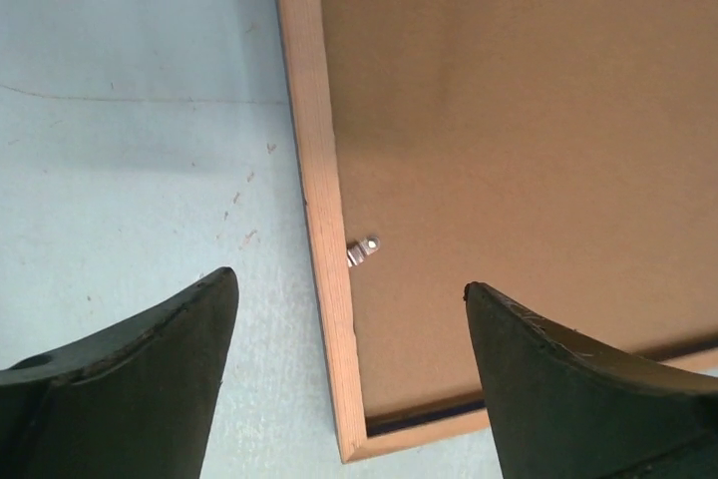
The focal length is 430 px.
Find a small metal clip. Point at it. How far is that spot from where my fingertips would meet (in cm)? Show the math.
Where the fingertips would meet: at (350, 292), depth: about 14.9 cm
Small metal clip: at (363, 248), depth: about 19.8 cm
Forward = object depth - fingertip depth = 19.8 - 14.9 = 4.9 cm
Right of the fingertips: about 0.5 cm
Down from the fingertips: about -1.4 cm
Straight-line distance = sqrt(forward^2 + right^2 + down^2) = sqrt(4.9^2 + 0.5^2 + (-1.4)^2) = 5.1 cm
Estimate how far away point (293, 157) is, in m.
0.185
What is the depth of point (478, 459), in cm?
28.3
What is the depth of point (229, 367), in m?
0.217
